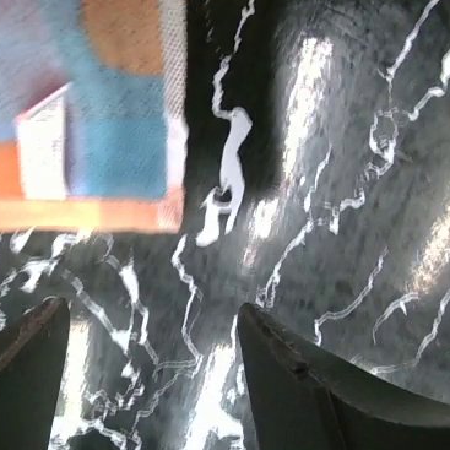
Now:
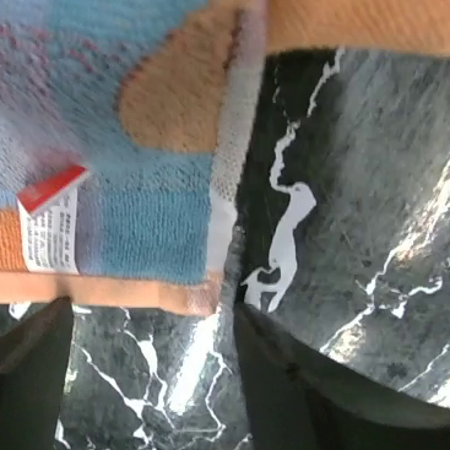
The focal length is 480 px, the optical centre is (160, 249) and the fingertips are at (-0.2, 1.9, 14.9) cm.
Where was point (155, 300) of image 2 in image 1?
[129, 220]
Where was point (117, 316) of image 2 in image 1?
[102, 239]
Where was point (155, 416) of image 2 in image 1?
[139, 351]
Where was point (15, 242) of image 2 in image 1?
[17, 168]
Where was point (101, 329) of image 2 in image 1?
[90, 253]
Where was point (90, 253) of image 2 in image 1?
[76, 176]
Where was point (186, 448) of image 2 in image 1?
[170, 386]
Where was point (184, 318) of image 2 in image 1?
[155, 236]
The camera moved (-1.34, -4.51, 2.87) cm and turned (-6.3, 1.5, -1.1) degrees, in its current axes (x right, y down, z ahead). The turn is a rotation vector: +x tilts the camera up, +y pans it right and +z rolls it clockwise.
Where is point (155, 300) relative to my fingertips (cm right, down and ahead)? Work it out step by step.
Same point in image 1: (129, 220)
Lens distortion: small
Corrected for the turn = (129, 220) rotated by (6.3, -1.5, 1.1) degrees = (117, 166)
Shift in y = 166 − 300 = -134 px
Pixels from centre = 166 − 249 = -83 px
Depth = (focal length × move down − pixels from centre × move ahead) ÷ shift = (480 × (-4.51) − (-83) × 2.87) ÷ (-134) = (-2164.8 − (-238.21)) ÷ (-134) = -1926.59 ÷ (-134) = 14.4 cm
Right of the camera = (x − centre x) × depth ÷ focal length = (155 − 160) × 14.4 ÷ 480 = -0.1 cm
Down from the camera = (y − centre y) × depth ÷ focal length = (300 − 249) × 14.4 ÷ 480 = 1.5 cm
From the fingertips = (right, down, depth) − fingertips = (-0.1, 1.5, 14.4) − (-0.2, 1.9, 14.9) = (0.1, -0.4, -0.5) cm
Between the fingers? yes
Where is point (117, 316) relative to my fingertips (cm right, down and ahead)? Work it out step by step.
Same point in image 1: (102, 239)
Lens distortion: small
Corrected for the turn = (102, 239) rotated by (6.3, -1.5, 1.1) degrees = (89, 184)
Shift in y = 184 − 316 = -132 px
Pixels from centre = 184 − 249 = -65 px
Depth = (focal length × move down − pixels from centre × move ahead) ÷ shift = (480 × (-4.51) − (-65) × 2.87) ÷ (-132) = (-2164.8 − (-186.55)) ÷ (-132) = -1978.25 ÷ (-132) = 15.0 cm
Right of the camera = (x − centre x) × depth ÷ focal length = (117 − 160) × 15.0 ÷ 480 = -1.3 cm
Down from the camera = (y − centre y) × depth ÷ focal length = (316 − 249) × 15.0 ÷ 480 = 2.1 cm
From the fingertips = (right, down, depth) − fingertips = (-1.3, 2.1, 15.0) − (-0.2, 1.9, 14.9) = (-1.1, 0.2, 0.1) cm
Between the fingers? yes
